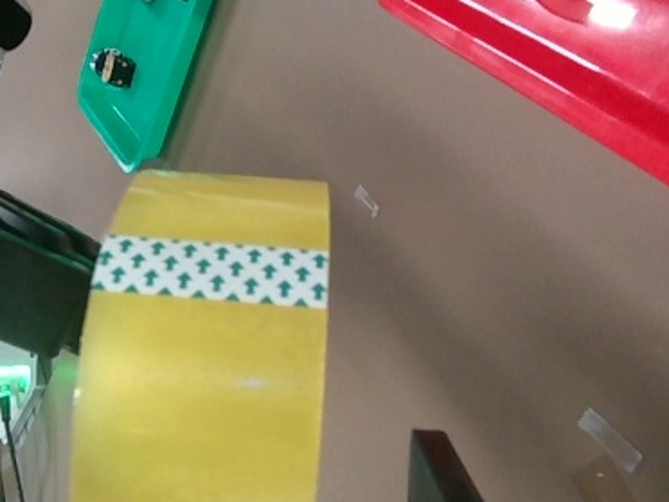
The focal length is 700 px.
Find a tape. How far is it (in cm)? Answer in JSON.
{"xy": [200, 387], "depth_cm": 14.2}
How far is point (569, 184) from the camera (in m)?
0.35
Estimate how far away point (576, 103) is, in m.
0.33
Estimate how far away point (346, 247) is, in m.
0.49
